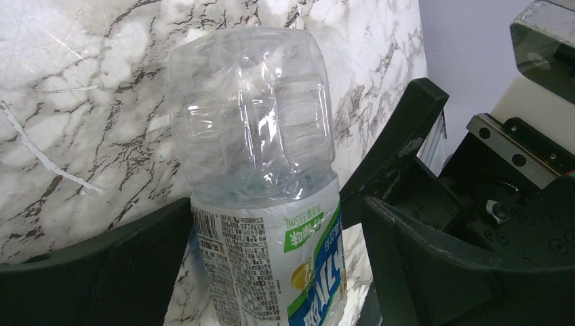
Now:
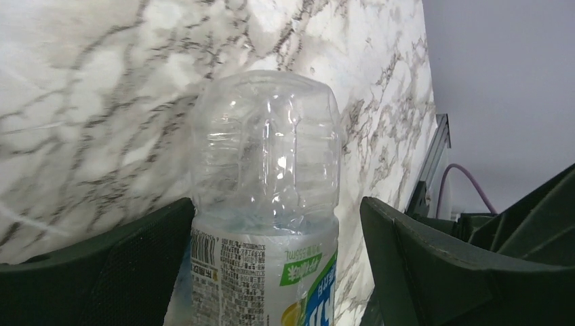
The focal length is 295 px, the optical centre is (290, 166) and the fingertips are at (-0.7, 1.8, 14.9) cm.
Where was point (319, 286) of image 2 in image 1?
[325, 242]
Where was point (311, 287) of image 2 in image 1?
[317, 245]
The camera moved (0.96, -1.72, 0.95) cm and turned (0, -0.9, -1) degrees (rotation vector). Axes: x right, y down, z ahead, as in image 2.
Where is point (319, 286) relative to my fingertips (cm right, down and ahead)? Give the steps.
Match in image 1: (325, 242)
Lens distortion: small
Without the rotation = (325, 242) rotated by (0, 0.9, 1) degrees = (328, 243)
Disparity in y = 243 - 286 = -43 px
Pixels from centre = 243 - 166 = 77 px
Depth = (focal length * move down - pixels from centre * move ahead) / disparity = (295 * (-1.72) - 77 * 0.95) / (-43) = (-507.4 - 73.15) / (-43) = -580.55 / (-43) = 13.5 cm
Right of the camera = (x - centre x) * depth / focal length = (319 - 290) * 13.5 / 295 = 1.3 cm
Down from the camera = (y - centre y) * depth / focal length = (286 - 166) * 13.5 / 295 = 5.5 cm
Offset = (right, down, depth) - fingertips = (1.3, 5.5, 13.5) - (-0.7, 1.8, 14.9) = (2.0, 3.7, -1.4) cm
Would closing now pinch that exact spot? maybe
